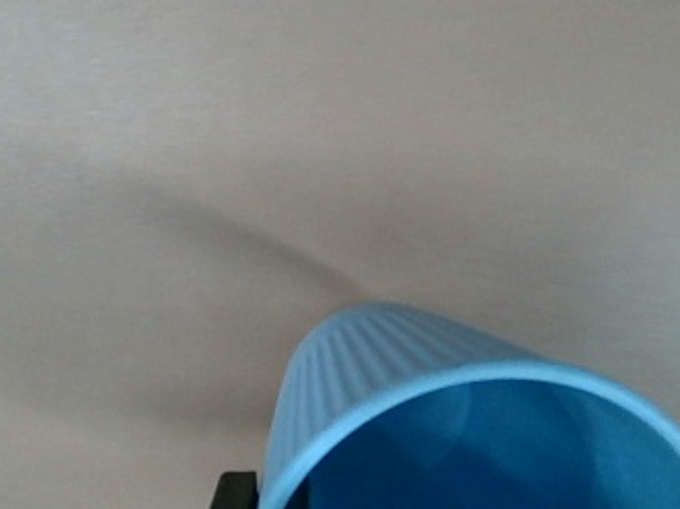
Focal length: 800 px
Along the viewing direction, how far away is pixel (235, 271)? (in m) Answer in JSON. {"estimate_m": 0.255}
Pixel (140, 222) — depth? (in m) Answer in JSON. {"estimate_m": 0.250}
Straight-line distance, pixel (70, 105) to pixel (235, 271)? (in m) Answer in JSON. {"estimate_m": 0.073}
What's the camera depth reading for pixel (70, 105)? (in m) Answer in JSON. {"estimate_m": 0.243}
Tell me the distance from the viewpoint to pixel (311, 479). (in m) Answer in JSON. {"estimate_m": 0.231}
the depth at pixel (204, 335)? (in m) Answer in JSON. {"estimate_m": 0.257}
